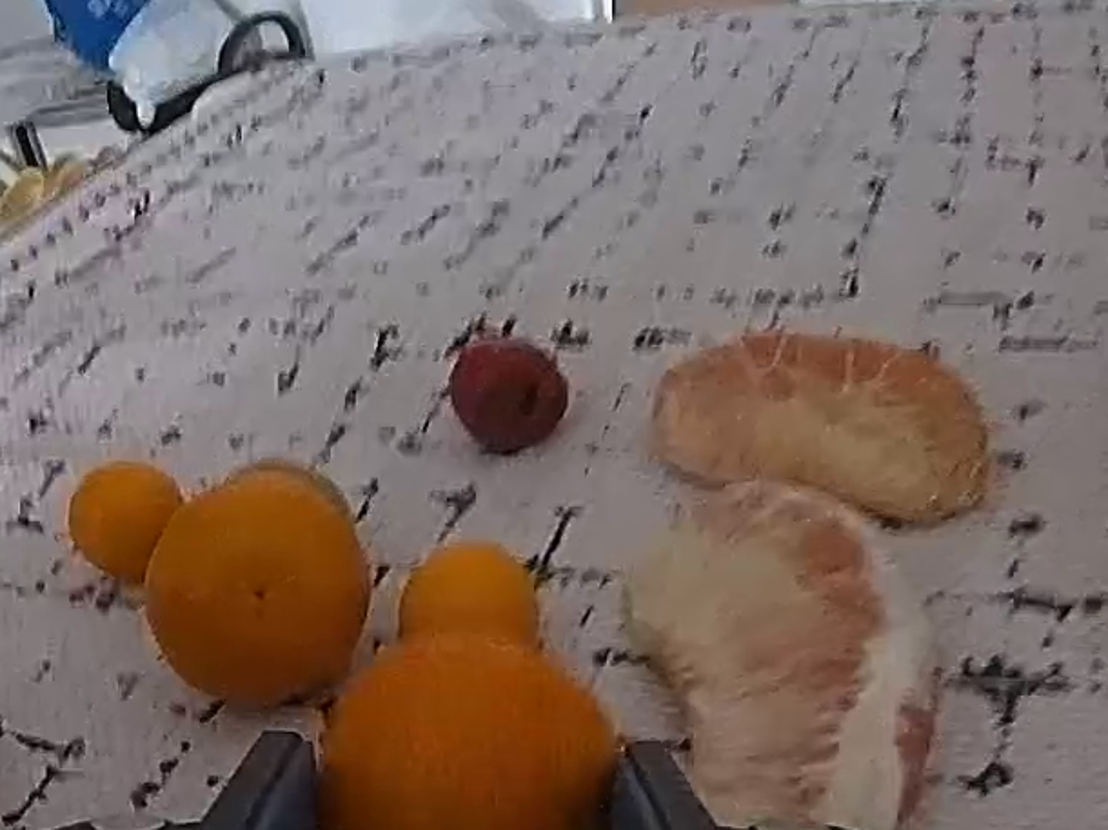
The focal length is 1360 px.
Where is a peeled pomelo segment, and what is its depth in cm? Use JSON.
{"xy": [771, 607], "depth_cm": 20.5}
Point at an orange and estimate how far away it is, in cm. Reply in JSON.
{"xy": [467, 763], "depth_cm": 13.2}
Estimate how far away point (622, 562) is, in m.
0.250
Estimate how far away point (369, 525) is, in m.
0.280
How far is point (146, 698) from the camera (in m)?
0.247
